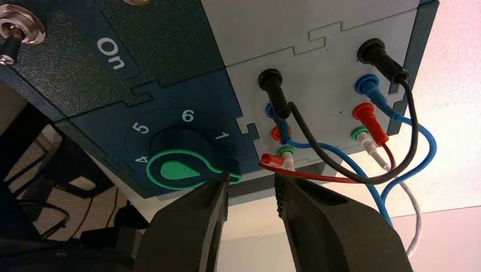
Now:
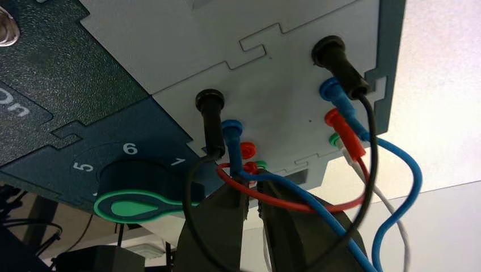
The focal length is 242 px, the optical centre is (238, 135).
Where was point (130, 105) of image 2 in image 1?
[205, 73]
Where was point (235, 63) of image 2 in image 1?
[300, 49]
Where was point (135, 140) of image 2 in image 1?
[195, 108]
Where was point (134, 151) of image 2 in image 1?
[190, 118]
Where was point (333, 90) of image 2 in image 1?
[367, 84]
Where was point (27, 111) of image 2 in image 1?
[122, 65]
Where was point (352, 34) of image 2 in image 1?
[391, 39]
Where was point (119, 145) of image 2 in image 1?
[180, 111]
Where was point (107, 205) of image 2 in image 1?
[158, 165]
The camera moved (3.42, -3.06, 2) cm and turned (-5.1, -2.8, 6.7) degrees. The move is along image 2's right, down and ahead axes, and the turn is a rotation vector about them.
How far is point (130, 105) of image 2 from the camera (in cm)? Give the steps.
In image 1: (205, 73)
Lens distortion: small
Corrected for the turn = (205, 73) rotated by (5.1, 2.8, -6.7) degrees = (208, 54)
Parallax in x = 208 − 130 = 78 px
Pixels from centre = 208 − 238 = -30 px
Depth = (focal length × move right − pixels from centre × move ahead) ÷ parallax = (242 × 3.42 − (-30) × 2) ÷ 78 = (827.64 − (-60)) ÷ 78 = 887.64 ÷ 78 = 11.4 cm
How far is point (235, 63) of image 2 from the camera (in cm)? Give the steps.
In image 1: (300, 49)
Lens distortion: small
Corrected for the turn = (300, 49) rotated by (5.1, 2.8, -6.7) degrees = (303, 15)
Parallax in x = 303 − 235 = 68 px
Pixels from centre = 303 − 238 = 65 px
Depth = (focal length × move right − pixels from centre × move ahead) ÷ parallax = (242 × 3.42 − 65 × 2) ÷ 68 = (827.64 − 130) ÷ 68 = 697.64 ÷ 68 = 10.3 cm
